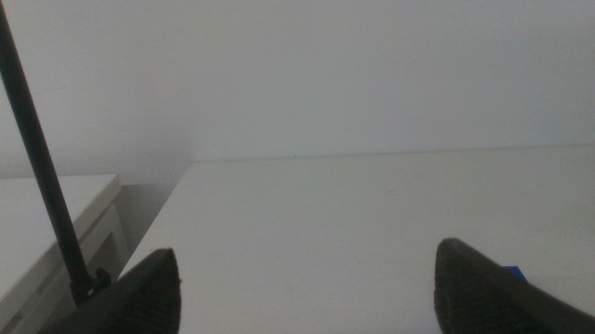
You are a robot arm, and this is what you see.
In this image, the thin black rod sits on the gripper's left.
